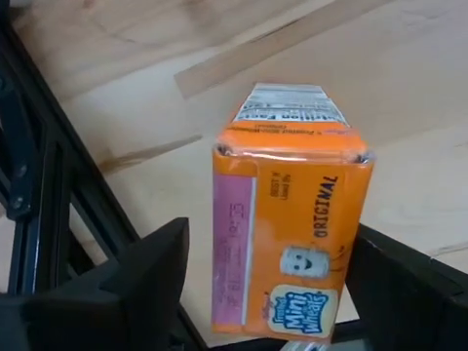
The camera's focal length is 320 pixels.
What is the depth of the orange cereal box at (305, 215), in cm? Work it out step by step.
Physical span ≈ 4.1 cm
Edges: (213, 200), (358, 224)
Span in pixels = √((358 − 213)² + (224 − 200)²) = 147 px
Depth = focal length × physical span / span in pixels = 320 × 4.1 / 147 = 8.9 cm
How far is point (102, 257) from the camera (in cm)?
25.8
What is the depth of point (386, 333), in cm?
7.8
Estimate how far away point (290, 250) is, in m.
0.093
